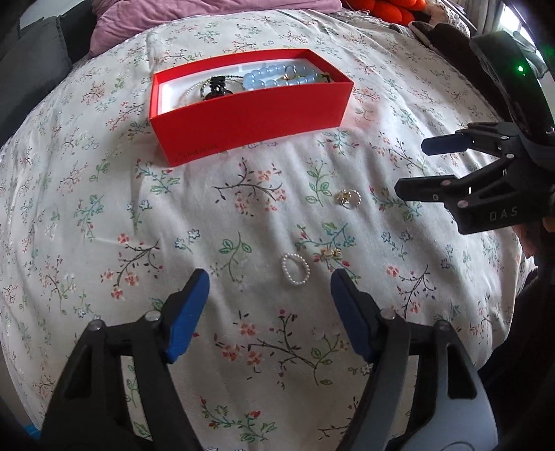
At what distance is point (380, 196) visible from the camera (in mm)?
168

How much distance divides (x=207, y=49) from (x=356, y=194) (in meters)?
0.322

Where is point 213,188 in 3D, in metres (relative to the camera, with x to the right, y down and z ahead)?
(-0.043, -0.024, 0.162)

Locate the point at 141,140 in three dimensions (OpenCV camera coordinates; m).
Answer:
(-0.131, -0.080, 0.181)

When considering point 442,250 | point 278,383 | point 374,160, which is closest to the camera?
point 278,383

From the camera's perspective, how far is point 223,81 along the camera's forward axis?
154 mm

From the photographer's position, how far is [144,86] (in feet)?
0.742

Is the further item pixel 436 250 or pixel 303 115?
pixel 303 115

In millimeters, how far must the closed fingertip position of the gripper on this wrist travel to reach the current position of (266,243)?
25

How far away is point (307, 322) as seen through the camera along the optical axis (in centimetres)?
12.4

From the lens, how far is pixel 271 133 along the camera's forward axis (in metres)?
0.183

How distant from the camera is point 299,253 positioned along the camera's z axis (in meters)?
0.144

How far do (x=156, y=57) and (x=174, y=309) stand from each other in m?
0.376

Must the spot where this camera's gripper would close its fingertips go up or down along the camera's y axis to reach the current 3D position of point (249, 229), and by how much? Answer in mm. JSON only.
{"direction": "up", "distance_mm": 27}

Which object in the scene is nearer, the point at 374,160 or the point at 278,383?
the point at 278,383

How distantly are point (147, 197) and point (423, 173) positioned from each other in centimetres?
26.2

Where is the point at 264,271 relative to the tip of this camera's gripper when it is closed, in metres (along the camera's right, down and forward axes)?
(-0.002, 0.000, 0.009)

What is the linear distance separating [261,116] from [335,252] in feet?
0.402

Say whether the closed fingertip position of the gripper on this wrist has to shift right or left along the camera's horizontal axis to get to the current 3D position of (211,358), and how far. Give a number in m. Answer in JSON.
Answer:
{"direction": "left", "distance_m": 0.035}

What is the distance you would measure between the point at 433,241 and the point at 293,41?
0.388 metres

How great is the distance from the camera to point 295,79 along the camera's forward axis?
168 millimetres

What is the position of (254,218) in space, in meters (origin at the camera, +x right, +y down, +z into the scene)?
(-0.010, 0.000, 0.154)

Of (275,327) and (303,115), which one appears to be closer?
(275,327)

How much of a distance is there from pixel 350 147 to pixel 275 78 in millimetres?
104

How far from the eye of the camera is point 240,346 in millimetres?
113

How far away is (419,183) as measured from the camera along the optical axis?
122 mm

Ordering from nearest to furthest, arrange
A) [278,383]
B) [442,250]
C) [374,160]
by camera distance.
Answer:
[278,383] → [442,250] → [374,160]
